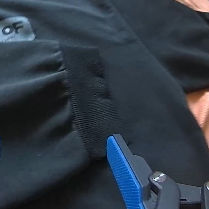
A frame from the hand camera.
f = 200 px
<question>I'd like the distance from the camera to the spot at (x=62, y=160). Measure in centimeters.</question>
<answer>14.3 cm</answer>
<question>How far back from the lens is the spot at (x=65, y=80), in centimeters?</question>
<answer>16.7 cm</answer>
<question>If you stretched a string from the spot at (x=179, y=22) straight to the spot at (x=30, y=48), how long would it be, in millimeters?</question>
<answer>255 mm</answer>
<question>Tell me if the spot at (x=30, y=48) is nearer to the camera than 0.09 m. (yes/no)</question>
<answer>no</answer>
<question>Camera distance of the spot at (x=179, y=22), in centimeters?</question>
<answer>30.4 cm</answer>
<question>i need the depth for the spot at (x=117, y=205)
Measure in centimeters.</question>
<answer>15.0 cm</answer>
